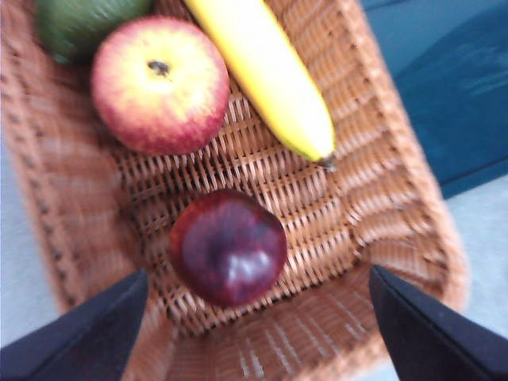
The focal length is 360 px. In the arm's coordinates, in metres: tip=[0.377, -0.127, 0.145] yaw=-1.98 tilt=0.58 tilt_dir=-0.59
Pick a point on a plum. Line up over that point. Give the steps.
Plum: pixel (228, 247)
Where the gripper would land: (250, 275)
Offset right in the image ≈ -0.011 m
Offset up in the image ≈ 0.013 m
Image right, in the arm's axes = (cos(yaw), sin(yaw)) = (cos(-1.98), sin(-1.98)) = (-0.398, -0.917)
Image up, in the arm's axes = (-sin(yaw), cos(yaw)) = (0.917, -0.398)
Move = offset right × image right + offset up × image up = -0.011 × (-0.398, -0.917) + 0.013 × (0.917, -0.398) = (0.016, 0.005) m
Target = tip + move = (0.377, -0.127) + (0.016, 0.005) = (0.393, -0.122) m
Length of the move = √(0.016² + 0.005²) = 0.017 m
Lined up already (within 0.02 m)? 0.017 < 0.02, so yes
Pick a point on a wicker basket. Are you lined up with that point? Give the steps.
Wicker basket: pixel (373, 222)
Where the gripper would land: (250, 275)
Offset right in the image ≈ 0.081 m
Offset up in the image ≈ 0.031 m
Image right, in the arm's axes = (cos(yaw), sin(yaw)) = (cos(-1.98), sin(-1.98)) = (-0.398, -0.917)
Image up, in the arm's axes = (-sin(yaw), cos(yaw)) = (0.917, -0.398)
Move = offset right × image right + offset up × image up = 0.081 × (-0.398, -0.917) + 0.031 × (0.917, -0.398) = (-0.004, -0.087) m
Target = tip + move = (0.377, -0.127) + (-0.004, -0.087) = (0.373, -0.214) m
Length of the move = √((-0.004)² + (-0.087)²) = 0.087 m
Lined up (within 0.02 m)? 0.087 ≥ 0.02, so no
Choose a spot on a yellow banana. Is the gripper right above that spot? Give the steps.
Yellow banana: pixel (266, 71)
Where the gripper would land: (250, 275)
Offset right in the image ≈ 0.011 m
Offset up in the image ≈ 0.114 m
Image right, in the arm's axes = (cos(yaw), sin(yaw)) = (cos(-1.98), sin(-1.98)) = (-0.398, -0.917)
Image up, in the arm's axes = (-sin(yaw), cos(yaw)) = (0.917, -0.398)
Move = offset right × image right + offset up × image up = 0.011 × (-0.398, -0.917) + 0.114 × (0.917, -0.398) = (0.100, -0.055) m
Target = tip + move = (0.377, -0.127) + (0.100, -0.055) = (0.477, -0.182) m
Length of the move = √(0.100² + (-0.055)²) = 0.114 m
Lined up (within 0.02 m)? 0.114 ≥ 0.02, so no
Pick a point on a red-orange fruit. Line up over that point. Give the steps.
Red-orange fruit: pixel (159, 84)
Where the gripper would land: (250, 275)
Offset right in the image ≈ -0.044 m
Offset up in the image ≈ 0.089 m
Image right, in the arm's axes = (cos(yaw), sin(yaw)) = (cos(-1.98), sin(-1.98)) = (-0.398, -0.917)
Image up, in the arm's axes = (-sin(yaw), cos(yaw)) = (0.917, -0.398)
Move = offset right × image right + offset up × image up = -0.044 × (-0.398, -0.917) + 0.089 × (0.917, -0.398) = (0.099, 0.005) m
Target = tip + move = (0.377, -0.127) + (0.099, 0.005) = (0.476, -0.122) m
Length of the move = √(0.099² + 0.005²) = 0.099 m
Lined up already (within 0.02 m)? 0.099 ≥ 0.02, so no
